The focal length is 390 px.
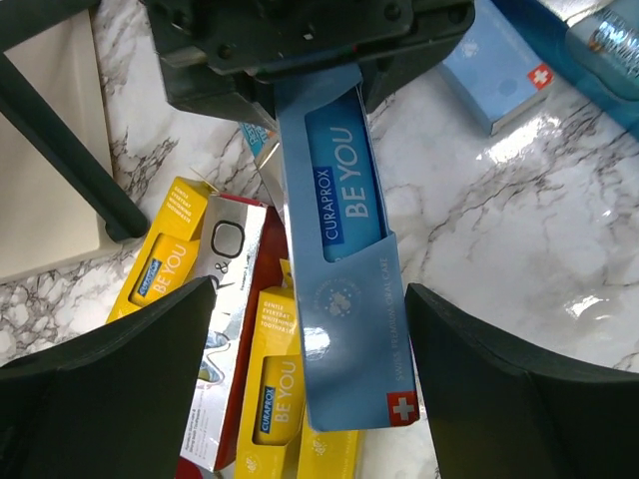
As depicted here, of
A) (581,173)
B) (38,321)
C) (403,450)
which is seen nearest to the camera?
(581,173)

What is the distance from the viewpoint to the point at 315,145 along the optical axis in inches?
6.04

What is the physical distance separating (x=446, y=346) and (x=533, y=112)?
0.621ft

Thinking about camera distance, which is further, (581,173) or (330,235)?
(581,173)

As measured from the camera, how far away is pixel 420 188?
25.2cm

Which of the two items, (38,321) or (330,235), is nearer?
(330,235)

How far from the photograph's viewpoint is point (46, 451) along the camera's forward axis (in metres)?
0.066

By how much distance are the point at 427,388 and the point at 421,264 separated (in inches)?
5.52

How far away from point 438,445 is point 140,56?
1.208 feet

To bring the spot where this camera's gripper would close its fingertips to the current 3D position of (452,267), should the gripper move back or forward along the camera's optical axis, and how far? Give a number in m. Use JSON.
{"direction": "forward", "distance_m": 0.097}

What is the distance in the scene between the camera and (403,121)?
0.255 metres

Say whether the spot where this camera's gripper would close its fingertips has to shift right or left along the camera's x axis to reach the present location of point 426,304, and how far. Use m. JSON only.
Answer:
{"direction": "right", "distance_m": 0.038}

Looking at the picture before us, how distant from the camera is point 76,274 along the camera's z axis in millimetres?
367

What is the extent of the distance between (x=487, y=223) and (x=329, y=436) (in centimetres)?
16.3

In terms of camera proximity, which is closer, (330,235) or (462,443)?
(462,443)

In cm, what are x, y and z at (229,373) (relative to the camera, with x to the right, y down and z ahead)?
(-6.2, 8.6, 25.9)

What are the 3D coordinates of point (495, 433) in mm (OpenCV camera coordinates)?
(32, 35, 72)

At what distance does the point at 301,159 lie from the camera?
0.150 metres

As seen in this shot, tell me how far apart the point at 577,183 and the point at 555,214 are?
21 mm

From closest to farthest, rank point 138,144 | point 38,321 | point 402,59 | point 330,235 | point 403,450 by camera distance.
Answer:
point 402,59
point 330,235
point 403,450
point 138,144
point 38,321

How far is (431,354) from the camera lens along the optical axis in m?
0.115

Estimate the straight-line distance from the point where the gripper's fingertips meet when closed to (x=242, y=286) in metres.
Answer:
0.113

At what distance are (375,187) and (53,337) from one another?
0.382m

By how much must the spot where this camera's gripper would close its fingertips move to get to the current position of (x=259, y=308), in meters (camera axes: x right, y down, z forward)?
(-0.036, 0.024, 0.111)

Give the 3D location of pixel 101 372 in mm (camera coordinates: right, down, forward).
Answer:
(-46, 27, 81)

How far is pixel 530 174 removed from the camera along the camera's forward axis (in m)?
0.230

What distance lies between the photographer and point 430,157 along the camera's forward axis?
25.0 centimetres
